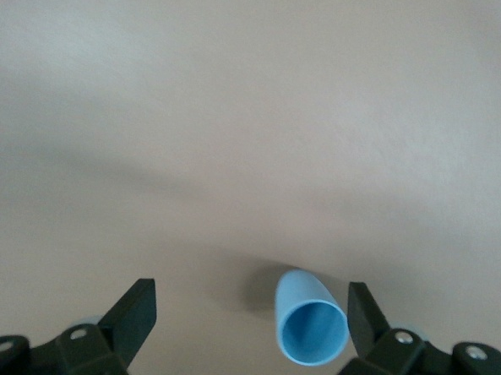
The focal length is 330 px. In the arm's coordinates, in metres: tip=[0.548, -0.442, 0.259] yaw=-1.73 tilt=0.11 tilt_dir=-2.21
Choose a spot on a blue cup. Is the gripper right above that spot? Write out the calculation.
Blue cup: pixel (316, 345)
Spot straight below the gripper: (245, 196)
Gap right in the picture ≈ 0.073 m
Gap up in the picture ≈ -0.159 m
Picture right, in the arm's axes = (cos(yaw), sin(yaw)) = (cos(-1.73), sin(-1.73)) = (-0.159, -0.987)
Picture up, in the arm's axes = (-sin(yaw), cos(yaw)) = (0.987, -0.159)
Move = gap right × picture right + gap up × picture up = 0.073 × (-0.159, -0.987) + (-0.159) × (0.987, -0.159) = (-0.169, -0.047) m
Target = tip + move = (0.548, -0.442) + (-0.169, -0.047) = (0.379, -0.489) m
Length of the move = √((-0.169)² + (-0.047)²) = 0.175 m
Lined up (within 0.02 m)? 0.175 ≥ 0.02, so no
